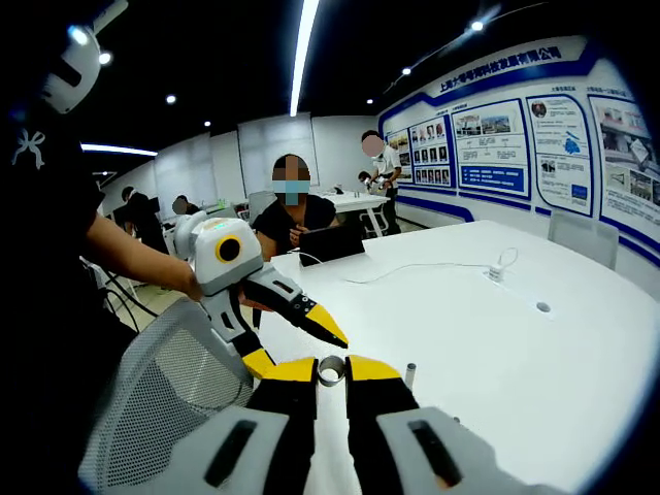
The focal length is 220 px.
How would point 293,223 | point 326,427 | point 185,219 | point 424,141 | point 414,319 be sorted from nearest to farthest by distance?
point 185,219 → point 326,427 → point 414,319 → point 293,223 → point 424,141

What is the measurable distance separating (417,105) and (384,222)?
2237 mm

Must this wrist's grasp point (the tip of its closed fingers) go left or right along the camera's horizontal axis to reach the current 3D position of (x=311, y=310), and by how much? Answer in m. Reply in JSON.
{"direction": "left", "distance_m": 0.025}

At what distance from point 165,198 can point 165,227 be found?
4.989 feet

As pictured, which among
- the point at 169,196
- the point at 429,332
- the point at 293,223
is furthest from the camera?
the point at 169,196

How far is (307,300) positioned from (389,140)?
4801 mm

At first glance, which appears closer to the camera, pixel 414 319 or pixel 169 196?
pixel 414 319

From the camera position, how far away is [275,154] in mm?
4226

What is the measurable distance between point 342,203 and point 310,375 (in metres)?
2.226

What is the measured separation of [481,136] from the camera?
1842 mm

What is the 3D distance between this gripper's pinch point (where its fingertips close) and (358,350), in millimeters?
237

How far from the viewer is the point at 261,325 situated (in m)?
0.433

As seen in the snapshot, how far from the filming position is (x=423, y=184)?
3405 mm

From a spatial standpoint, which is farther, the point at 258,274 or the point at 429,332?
the point at 429,332

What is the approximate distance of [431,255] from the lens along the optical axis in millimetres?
674

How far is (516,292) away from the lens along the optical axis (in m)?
0.387

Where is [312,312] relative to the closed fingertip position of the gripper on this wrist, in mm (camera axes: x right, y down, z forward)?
(-24, -8, 71)

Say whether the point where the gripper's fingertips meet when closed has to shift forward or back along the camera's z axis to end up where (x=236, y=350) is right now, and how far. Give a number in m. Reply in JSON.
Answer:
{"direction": "forward", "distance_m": 0.045}

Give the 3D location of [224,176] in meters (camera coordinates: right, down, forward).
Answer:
(-2.399, -1.718, 4.093)

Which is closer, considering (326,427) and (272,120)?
(326,427)

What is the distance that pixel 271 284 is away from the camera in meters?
0.219

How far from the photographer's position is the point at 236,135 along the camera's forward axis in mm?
3891

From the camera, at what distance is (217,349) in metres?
0.289

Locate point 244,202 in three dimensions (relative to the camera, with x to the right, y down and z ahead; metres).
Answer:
(-1.936, -1.147, 4.343)

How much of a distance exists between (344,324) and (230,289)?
26.0cm

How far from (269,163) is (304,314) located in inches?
187.23

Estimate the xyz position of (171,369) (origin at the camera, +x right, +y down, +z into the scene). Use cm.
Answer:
(-21.1, 14.8, 19.3)
